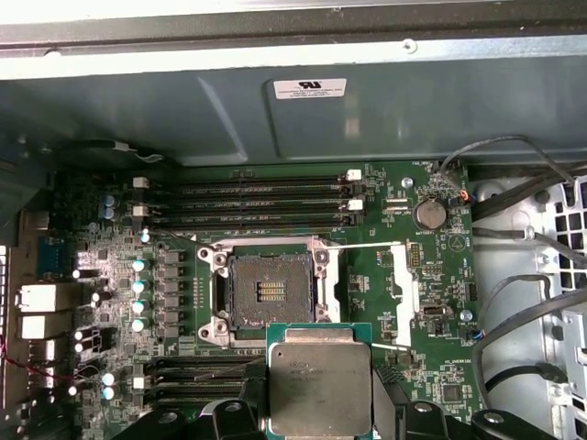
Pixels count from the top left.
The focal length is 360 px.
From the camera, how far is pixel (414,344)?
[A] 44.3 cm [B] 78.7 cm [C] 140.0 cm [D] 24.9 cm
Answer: D
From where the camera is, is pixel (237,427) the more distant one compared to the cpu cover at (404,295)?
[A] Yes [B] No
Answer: B
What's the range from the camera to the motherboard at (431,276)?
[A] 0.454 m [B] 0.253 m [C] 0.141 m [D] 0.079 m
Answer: B
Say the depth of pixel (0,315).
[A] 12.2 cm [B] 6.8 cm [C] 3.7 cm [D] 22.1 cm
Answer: D
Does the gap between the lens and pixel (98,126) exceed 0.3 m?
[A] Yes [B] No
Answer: B
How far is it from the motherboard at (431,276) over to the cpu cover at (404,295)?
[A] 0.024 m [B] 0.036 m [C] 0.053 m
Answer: A
